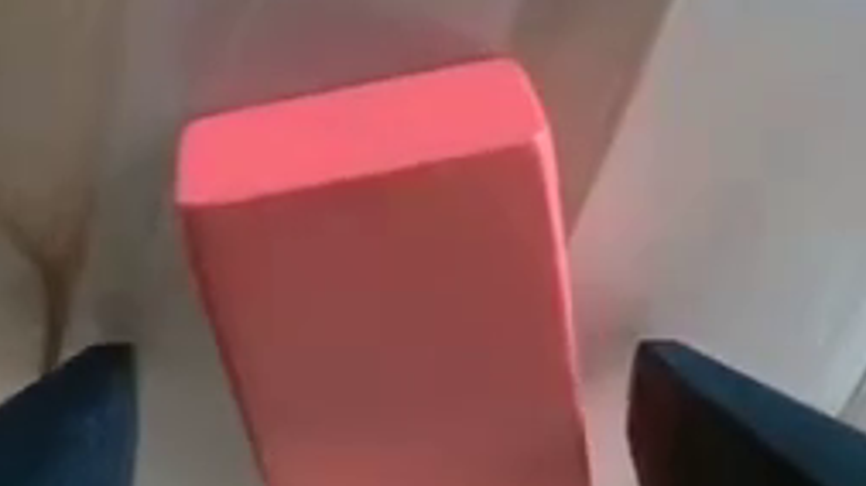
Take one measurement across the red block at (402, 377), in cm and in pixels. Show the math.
Physical span ≈ 2.8 cm
Endpoints: (245, 407), (574, 345)
Span in the image = sqrt((574 - 245)^2 + (407 - 345)^2) = 335 px
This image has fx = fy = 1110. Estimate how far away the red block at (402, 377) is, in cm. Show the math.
Distance from the camera = focal length * physical span / span in the image = 1110 * 2.8 / 335 = 9.3 cm
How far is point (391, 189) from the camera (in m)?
0.09
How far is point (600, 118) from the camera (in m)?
0.10
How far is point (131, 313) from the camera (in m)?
0.11
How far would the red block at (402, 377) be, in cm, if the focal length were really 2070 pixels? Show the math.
Distance from the camera = focal length * physical span / span in the image = 2070 * 2.8 / 335 = 17.3 cm
